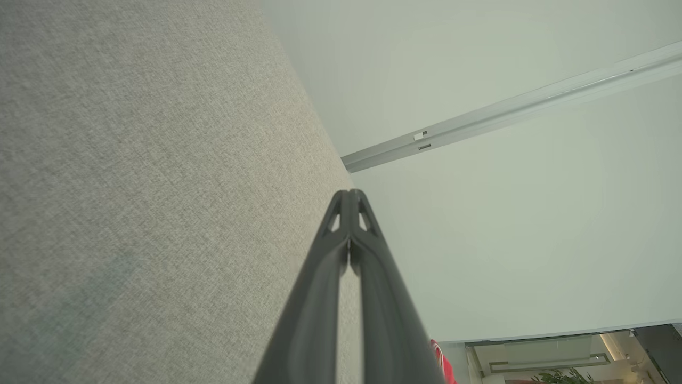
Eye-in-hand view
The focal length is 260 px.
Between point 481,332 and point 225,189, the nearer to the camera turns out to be point 225,189.
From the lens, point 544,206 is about 72.2 centimetres away.
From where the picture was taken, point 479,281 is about 92.4 centimetres away.
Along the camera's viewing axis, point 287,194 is 26.0 centimetres out.
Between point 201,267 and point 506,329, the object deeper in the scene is point 506,329.
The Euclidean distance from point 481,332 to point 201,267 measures 125.6 centimetres.
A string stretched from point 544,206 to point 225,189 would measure 84.7 centimetres.
